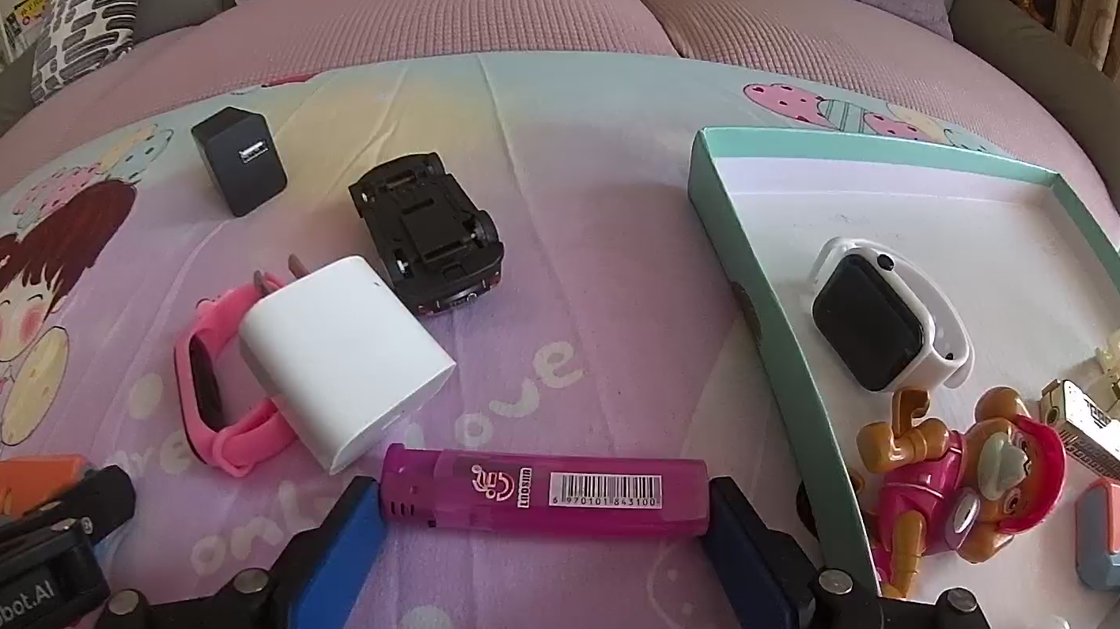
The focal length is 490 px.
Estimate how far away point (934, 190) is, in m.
0.18
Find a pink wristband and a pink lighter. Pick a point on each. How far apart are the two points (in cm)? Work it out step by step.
Pink wristband: pixel (206, 386), depth ≈ 12.8 cm
Pink lighter: pixel (545, 490), depth ≈ 10.9 cm
Difference across the image ≈ 10.8 cm
Depth difference = 12.8 − 10.9 = 1.9 cm
Distance = √(difference across the image² + depth difference²) = √(10.8² + 1.9²) = 11.0 cm
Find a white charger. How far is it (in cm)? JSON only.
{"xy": [347, 352], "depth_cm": 10.9}
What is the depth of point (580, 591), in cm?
10.5
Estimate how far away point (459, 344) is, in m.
0.14
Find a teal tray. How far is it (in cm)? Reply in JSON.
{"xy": [758, 300], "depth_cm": 12.7}
